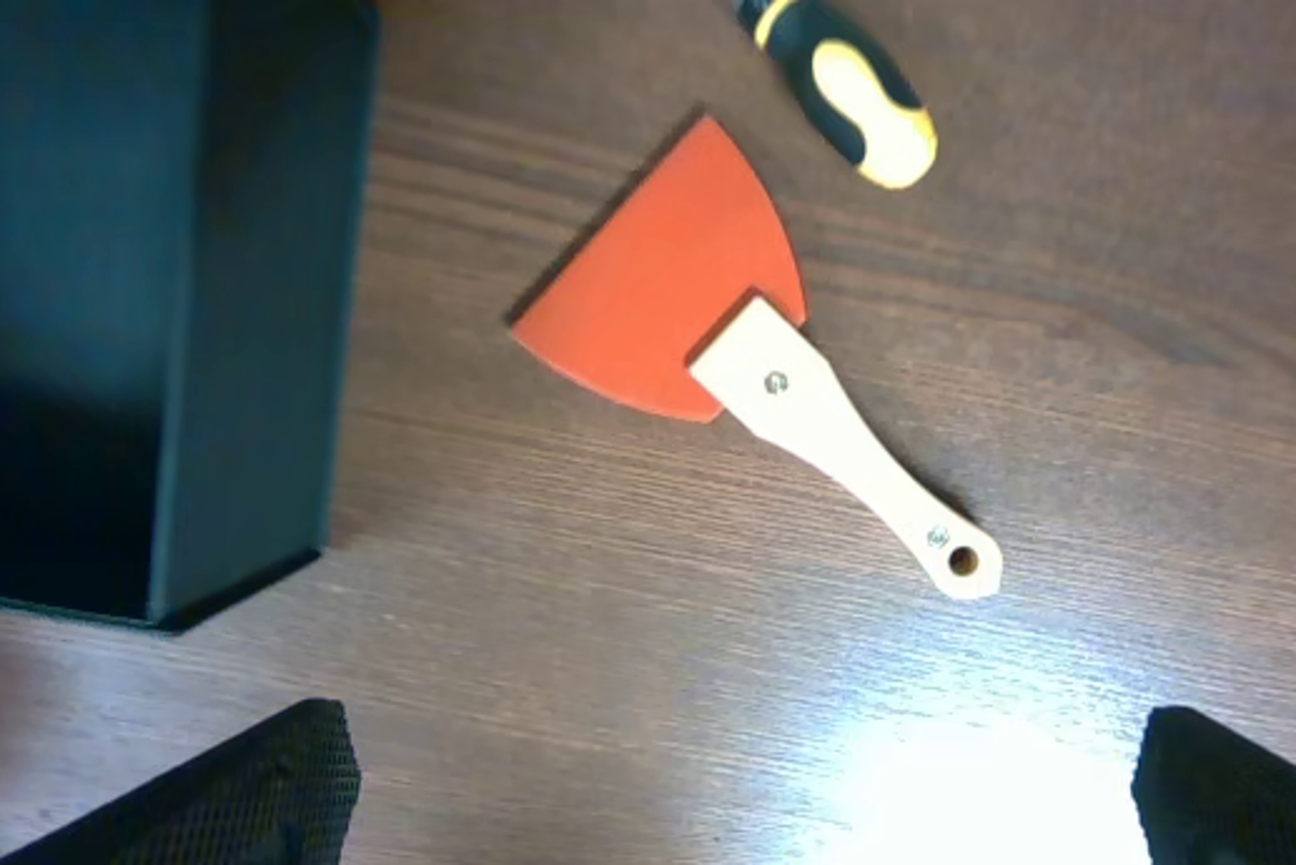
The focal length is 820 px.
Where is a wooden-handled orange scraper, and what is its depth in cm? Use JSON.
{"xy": [665, 317], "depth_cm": 27.0}
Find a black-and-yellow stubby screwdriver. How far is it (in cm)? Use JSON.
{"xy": [861, 101], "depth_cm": 24.5}
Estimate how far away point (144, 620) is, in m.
0.205
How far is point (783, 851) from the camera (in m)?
0.309
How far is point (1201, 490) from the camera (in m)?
0.297
